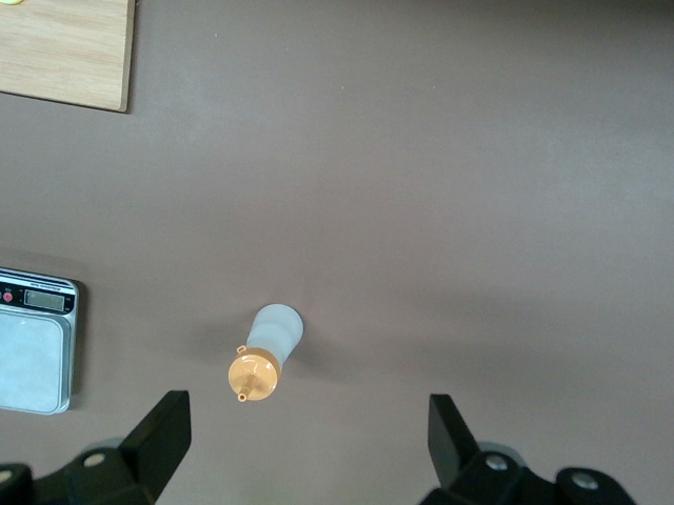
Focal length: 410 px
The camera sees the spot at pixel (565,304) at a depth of 576 millimetres.
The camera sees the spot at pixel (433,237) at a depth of 562 millimetres.
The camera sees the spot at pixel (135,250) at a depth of 570 millimetres.
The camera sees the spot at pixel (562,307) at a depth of 577 millimetres.
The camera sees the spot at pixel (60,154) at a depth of 549 millimetres.
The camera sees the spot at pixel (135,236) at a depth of 567 millimetres.
